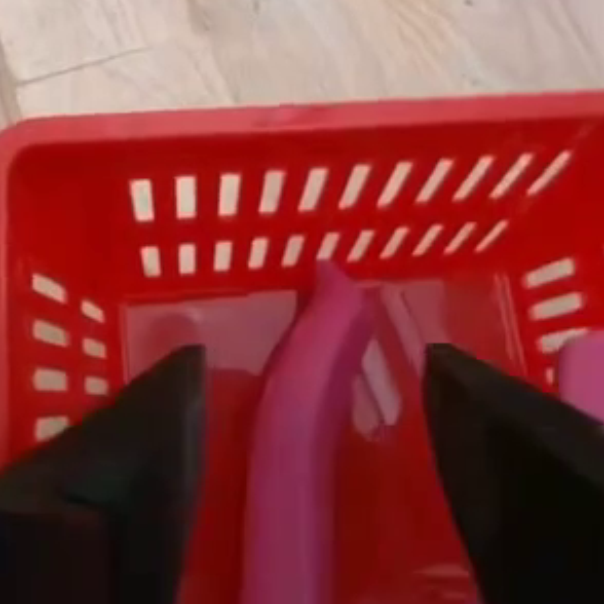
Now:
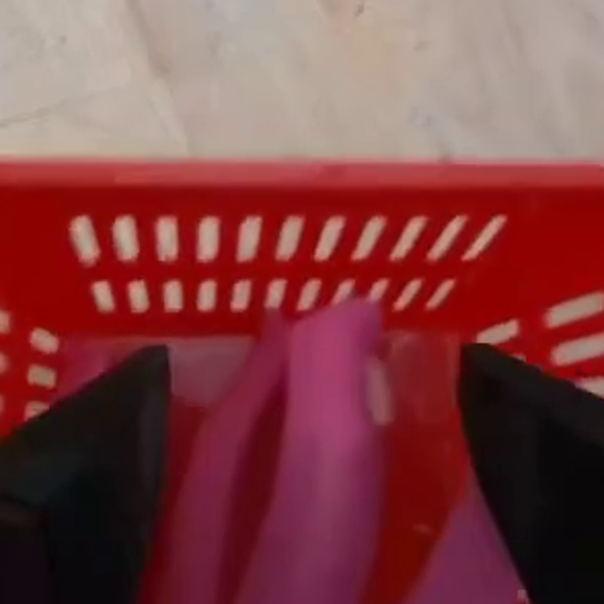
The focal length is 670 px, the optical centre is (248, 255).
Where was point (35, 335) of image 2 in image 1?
[92, 305]
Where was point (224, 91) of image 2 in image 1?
[269, 48]
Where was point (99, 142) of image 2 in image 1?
[140, 100]
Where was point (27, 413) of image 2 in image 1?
[90, 390]
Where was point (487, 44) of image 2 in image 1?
[535, 3]
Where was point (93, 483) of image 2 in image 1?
on the gripper
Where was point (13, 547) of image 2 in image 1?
on the gripper
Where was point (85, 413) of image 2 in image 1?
on the gripper
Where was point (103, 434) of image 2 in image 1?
on the gripper
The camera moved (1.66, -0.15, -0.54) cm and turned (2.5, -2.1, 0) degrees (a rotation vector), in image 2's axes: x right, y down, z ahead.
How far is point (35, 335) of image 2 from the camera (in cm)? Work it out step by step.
Same point in image 1: (92, 305)
Lens distortion: small
Corrected for the turn = (92, 305) rotated by (-2.5, 2.1, 0) degrees = (117, 334)
Parallax in x = 117 - 35 = 82 px
Pixels from centre = 117 - 248 = -131 px
Depth = (focal length * move right - pixels from centre * move ahead) / parallax = (670 * 1.66 - (-131) * (-0.54)) / 82 = (1112.2 - 70.74) / 82 = 1041.46 / 82 = 12.7 cm
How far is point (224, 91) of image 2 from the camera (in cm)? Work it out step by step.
Same point in image 1: (269, 48)
Lens distortion: small
Corrected for the turn = (269, 48) rotated by (-2.5, 2.1, 0) degrees = (293, 79)
Parallax in x = 293 - 224 = 69 px
Pixels from centre = 293 - 248 = 45 px
Depth = (focal length * move right - pixels from centre * move ahead) / parallax = (670 * 1.66 - 45 * (-0.54)) / 69 = (1112.2 - (-24.3)) / 69 = 1136.5 / 69 = 16.5 cm
